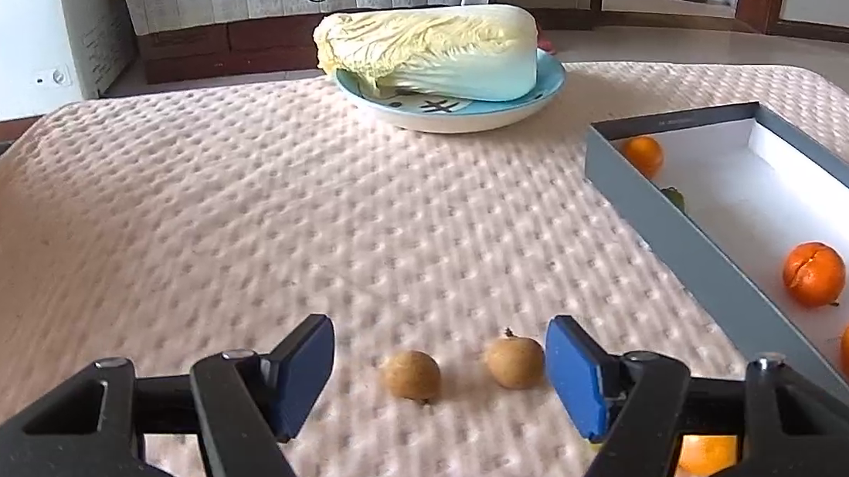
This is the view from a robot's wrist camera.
the small brown fruit at (410,376) depth: 9.5 inches
the small brown fruit at (410,376) - width: 1.1 inches
the orange at (813,271) / the small brown fruit at (410,376) distance: 8.9 inches
